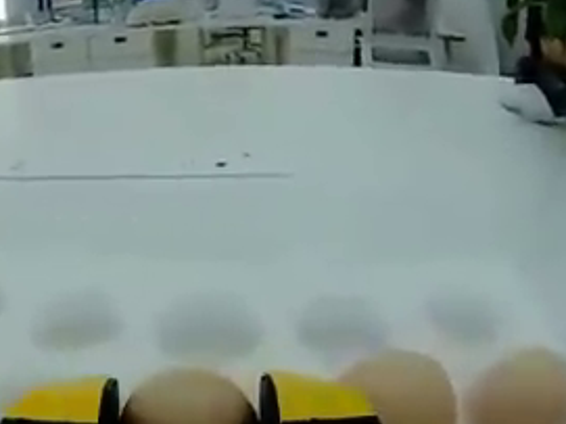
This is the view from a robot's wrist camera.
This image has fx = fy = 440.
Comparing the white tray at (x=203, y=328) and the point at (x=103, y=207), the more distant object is the point at (x=103, y=207).
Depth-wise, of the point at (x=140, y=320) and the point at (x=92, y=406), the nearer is the point at (x=92, y=406).
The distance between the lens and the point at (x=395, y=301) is 18.5 centimeters.
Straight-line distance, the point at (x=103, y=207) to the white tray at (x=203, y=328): 18.4 centimeters.
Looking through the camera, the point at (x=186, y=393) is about 9.6 centimeters away.
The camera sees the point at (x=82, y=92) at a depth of 67.6 centimeters.
